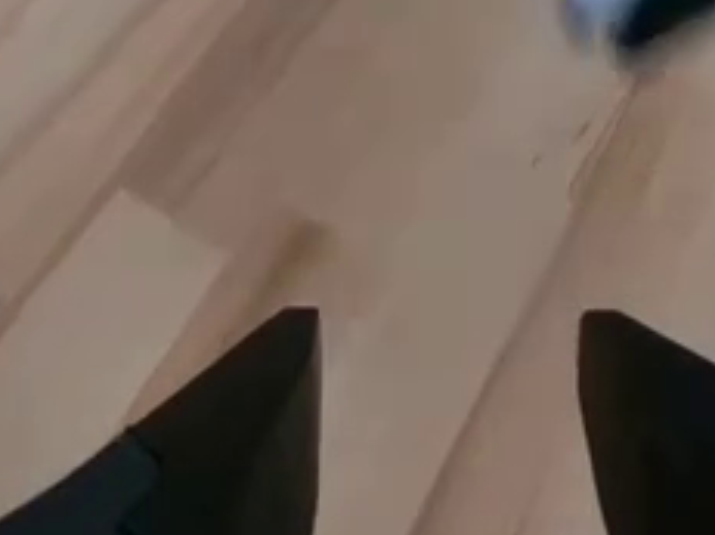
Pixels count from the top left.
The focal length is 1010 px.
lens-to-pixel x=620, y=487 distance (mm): 95
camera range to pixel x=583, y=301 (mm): 354
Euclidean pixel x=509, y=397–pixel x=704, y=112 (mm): 146
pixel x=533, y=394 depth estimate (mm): 339
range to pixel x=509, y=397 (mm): 336
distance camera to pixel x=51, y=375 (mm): 297
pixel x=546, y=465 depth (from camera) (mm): 334
